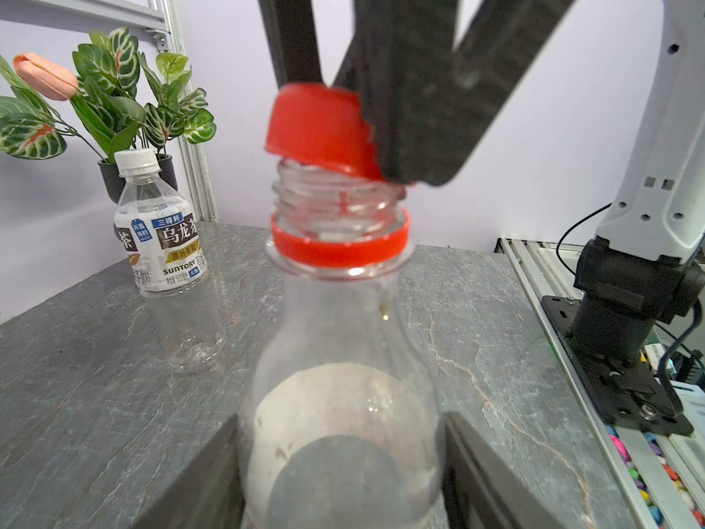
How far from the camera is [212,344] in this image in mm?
327

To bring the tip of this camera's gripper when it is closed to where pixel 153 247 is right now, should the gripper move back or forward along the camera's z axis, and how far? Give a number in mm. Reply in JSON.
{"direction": "forward", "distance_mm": 152}

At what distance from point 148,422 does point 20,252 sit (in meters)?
0.377

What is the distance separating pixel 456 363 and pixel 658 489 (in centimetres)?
16.7

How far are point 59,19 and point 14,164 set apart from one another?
0.222m

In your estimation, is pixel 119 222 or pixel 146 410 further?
pixel 146 410

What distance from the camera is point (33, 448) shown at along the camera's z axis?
24.4 centimetres

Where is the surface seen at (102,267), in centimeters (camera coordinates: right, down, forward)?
(-47.2, 0.5, 53.7)

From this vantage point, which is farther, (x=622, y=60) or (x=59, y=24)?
(x=622, y=60)

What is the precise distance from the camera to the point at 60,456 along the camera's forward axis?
239 mm

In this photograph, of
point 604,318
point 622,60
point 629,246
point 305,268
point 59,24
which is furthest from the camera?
point 622,60

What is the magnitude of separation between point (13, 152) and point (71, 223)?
191mm

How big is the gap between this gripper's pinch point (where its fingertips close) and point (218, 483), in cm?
3.8

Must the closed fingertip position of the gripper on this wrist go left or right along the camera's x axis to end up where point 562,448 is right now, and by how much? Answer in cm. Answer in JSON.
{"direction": "right", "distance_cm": 18.2}

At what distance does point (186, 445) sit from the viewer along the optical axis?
0.251 m

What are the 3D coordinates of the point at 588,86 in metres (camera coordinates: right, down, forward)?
(0.401, -0.285, 0.521)

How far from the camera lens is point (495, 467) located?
0.244 ft

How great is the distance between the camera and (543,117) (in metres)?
0.550

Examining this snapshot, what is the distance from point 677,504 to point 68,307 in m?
0.684

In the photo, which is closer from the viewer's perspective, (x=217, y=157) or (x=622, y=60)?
(x=622, y=60)

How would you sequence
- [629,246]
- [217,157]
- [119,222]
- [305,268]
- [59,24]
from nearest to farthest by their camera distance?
[305,268], [119,222], [629,246], [59,24], [217,157]

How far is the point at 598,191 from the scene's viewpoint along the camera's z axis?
58.8 cm

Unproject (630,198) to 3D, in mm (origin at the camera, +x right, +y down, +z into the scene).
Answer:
(236, -53, 262)

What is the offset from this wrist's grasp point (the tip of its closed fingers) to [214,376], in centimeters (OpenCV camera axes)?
(-14.6, 6.4, 22.0)

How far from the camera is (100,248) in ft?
1.736

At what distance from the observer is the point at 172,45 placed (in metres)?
0.595

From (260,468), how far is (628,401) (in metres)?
0.375
